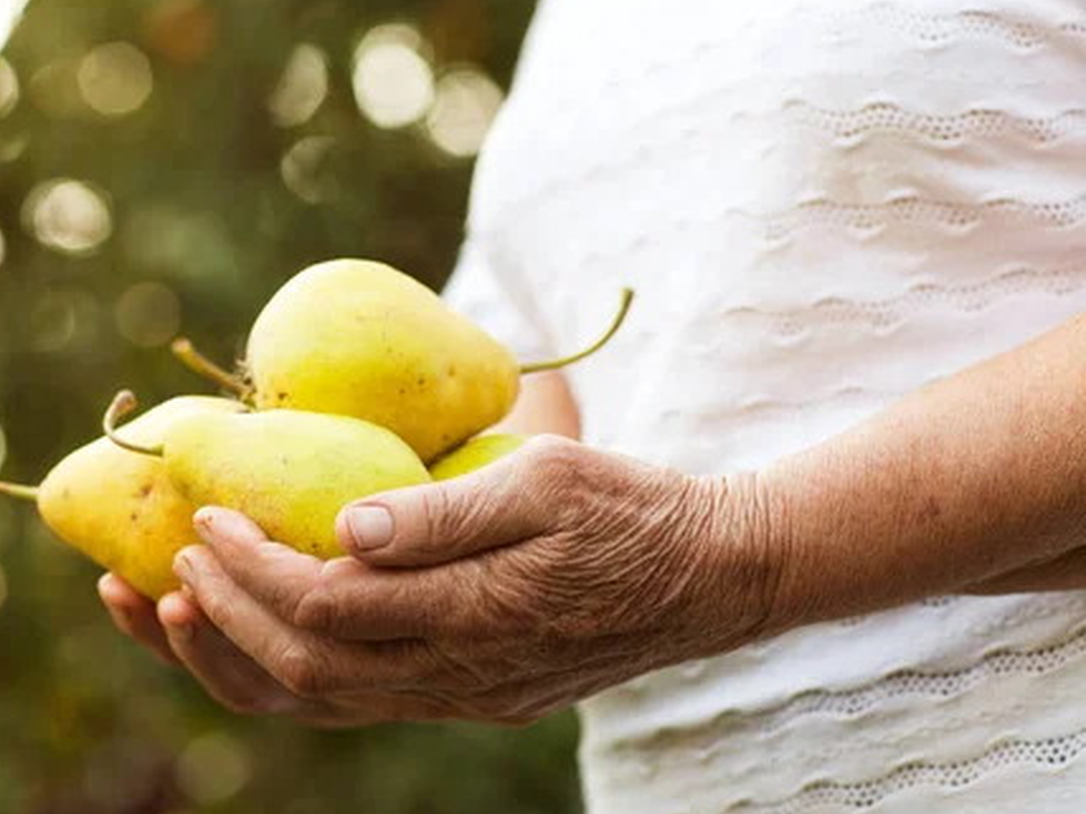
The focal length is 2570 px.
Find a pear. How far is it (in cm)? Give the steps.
Position in the image: (384, 353)
Edge pixels: (252, 328), (592, 353)
Apparent size = √((592 − 252)² + (353 − 328)²) = 341 px
Real size ≈ 9.5 cm
Distance = focal length × real size / apparent size = 2570 × 9.5 / 341 = 71.6 cm
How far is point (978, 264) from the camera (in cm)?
76.9
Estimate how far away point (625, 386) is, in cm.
85.2
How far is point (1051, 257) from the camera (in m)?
0.765
